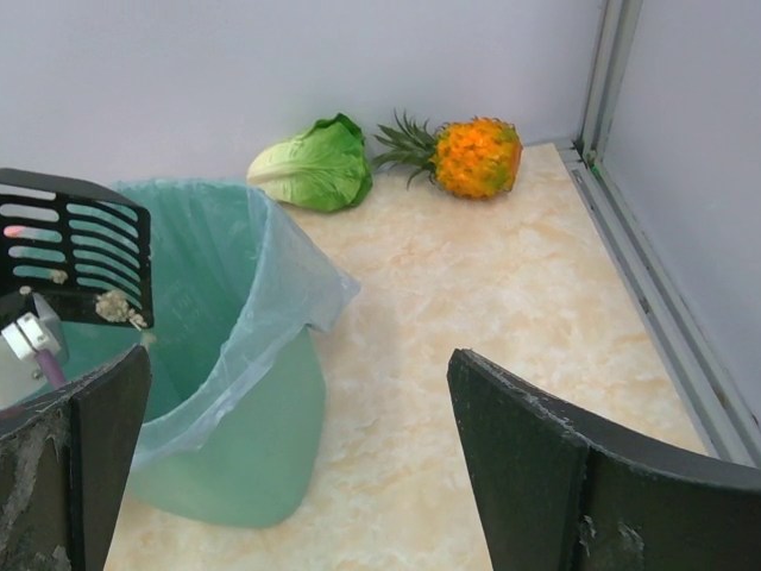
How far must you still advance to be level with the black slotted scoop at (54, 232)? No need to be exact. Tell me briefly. 15 cm or so.
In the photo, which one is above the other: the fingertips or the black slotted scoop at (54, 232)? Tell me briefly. In the photo, the black slotted scoop at (54, 232) is above the fingertips.
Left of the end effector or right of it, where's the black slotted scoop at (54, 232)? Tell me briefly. Confirmed: left.
